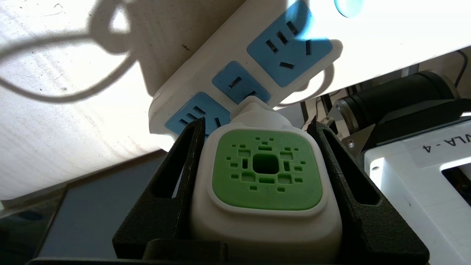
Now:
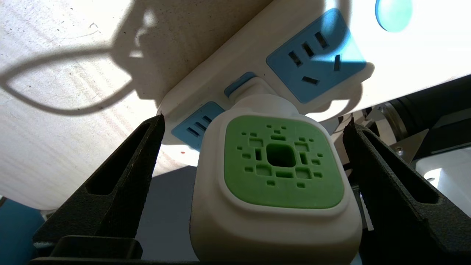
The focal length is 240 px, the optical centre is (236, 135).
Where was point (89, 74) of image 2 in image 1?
[53, 54]
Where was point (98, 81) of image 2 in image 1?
[63, 62]
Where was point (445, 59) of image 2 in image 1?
[374, 56]
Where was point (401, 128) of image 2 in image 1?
[354, 124]
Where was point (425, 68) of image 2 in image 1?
[360, 63]
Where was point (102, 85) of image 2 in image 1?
[66, 66]
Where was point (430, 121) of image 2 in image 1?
[377, 117]
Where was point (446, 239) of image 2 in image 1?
on the gripper
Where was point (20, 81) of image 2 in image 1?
out of view
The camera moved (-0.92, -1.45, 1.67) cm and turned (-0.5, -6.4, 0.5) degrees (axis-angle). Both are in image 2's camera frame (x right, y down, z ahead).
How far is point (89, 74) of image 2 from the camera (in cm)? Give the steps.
In image 1: (53, 54)
Lens distortion: small
With the camera's turn undone = (53, 54) rotated by (0.5, 6.4, -0.5) degrees = (91, 59)
Disparity in y = 59 - 74 = -15 px
Pixels from centre = 59 - 135 = -76 px
Depth = (focal length * move down - pixels from centre * move ahead) / disparity = (240 * (-1.45) - (-76) * 1.67) / (-15) = (-348 - (-126.92)) / (-15) = -221.08 / (-15) = 14.7 cm
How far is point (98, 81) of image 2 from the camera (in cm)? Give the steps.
In image 1: (63, 62)
Lens distortion: small
With the camera's turn undone = (63, 62) rotated by (0.5, 6.4, -0.5) degrees = (100, 66)
Disparity in y = 66 - 81 = -15 px
Pixels from centre = 66 - 135 = -69 px
Depth = (focal length * move down - pixels from centre * move ahead) / disparity = (240 * (-1.45) - (-69) * 1.67) / (-15) = (-348 - (-115.23)) / (-15) = -232.77 / (-15) = 15.5 cm
